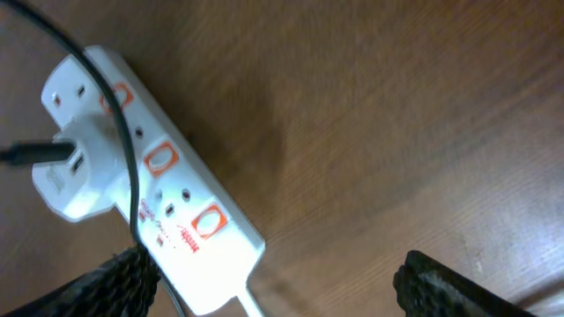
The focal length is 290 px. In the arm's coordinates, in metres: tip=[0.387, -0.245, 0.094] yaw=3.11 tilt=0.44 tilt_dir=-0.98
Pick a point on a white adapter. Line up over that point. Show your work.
White adapter: pixel (203, 241)
Where the gripper would land: (320, 197)
Error right in the picture ~ -0.073 m
Error up in the picture ~ -0.029 m
Picture right, in the arm's axes = (cos(yaw), sin(yaw)) = (cos(3.11), sin(3.11)) = (-1.000, 0.032)
Picture up, in the arm's axes = (-sin(yaw), cos(yaw)) = (-0.032, -1.000)
Move = error right * picture right + error up * picture up = -0.073 * (-1.000, 0.032) + (-0.029) * (-0.032, -1.000) = (0.074, 0.027) m
Goal = tip + move = (0.387, -0.245) + (0.074, 0.027) = (0.461, -0.218) m
Length of the move = sqrt(0.074**2 + 0.027**2) = 0.079 m
Already lined up (within 0.02 m)? 0.079 >= 0.02, so no
